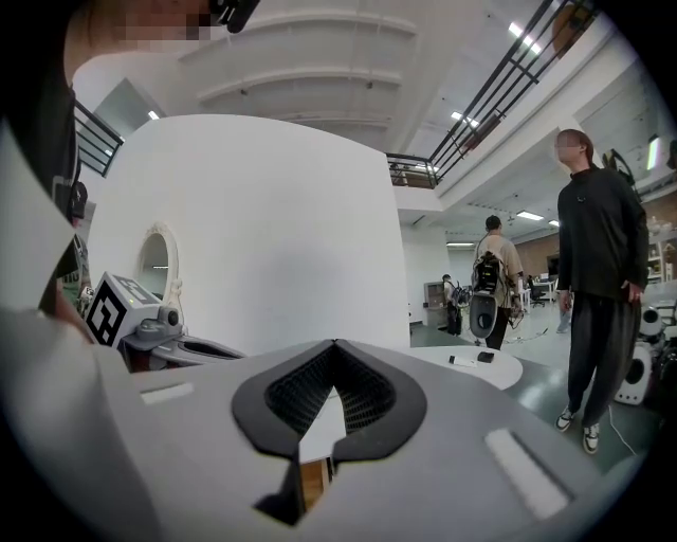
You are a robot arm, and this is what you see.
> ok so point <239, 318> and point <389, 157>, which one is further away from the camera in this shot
Point <389, 157>.
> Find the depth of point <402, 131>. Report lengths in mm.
3552 mm.
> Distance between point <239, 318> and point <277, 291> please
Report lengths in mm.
270 mm.
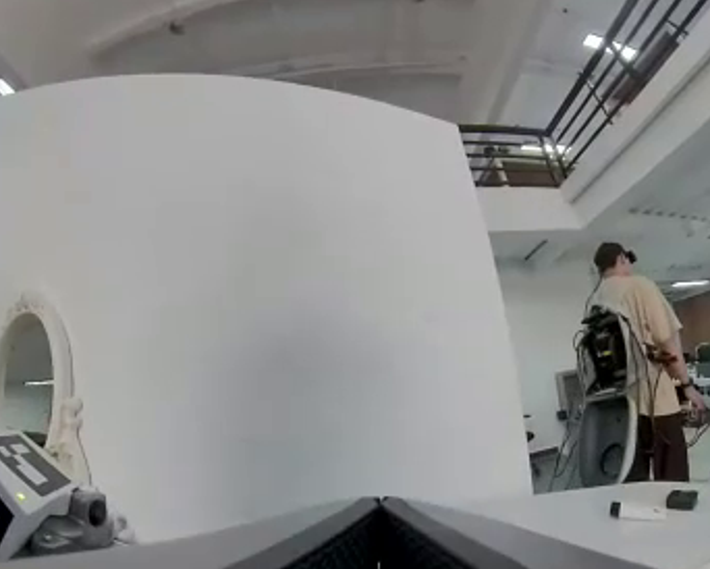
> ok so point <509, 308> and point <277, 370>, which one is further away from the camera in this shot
Point <509, 308>.
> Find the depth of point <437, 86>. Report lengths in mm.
5325 mm.
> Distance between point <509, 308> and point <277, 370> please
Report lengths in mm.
3674 mm.
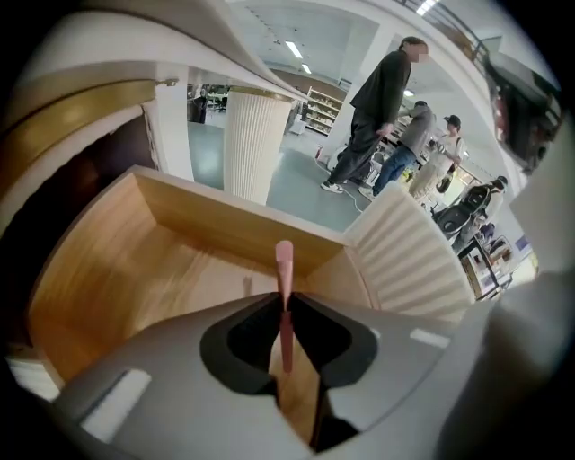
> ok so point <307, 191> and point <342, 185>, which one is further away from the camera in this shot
Point <342, 185>.
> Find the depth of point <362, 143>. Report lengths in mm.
1067 mm.
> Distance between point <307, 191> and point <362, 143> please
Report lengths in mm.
729 mm.
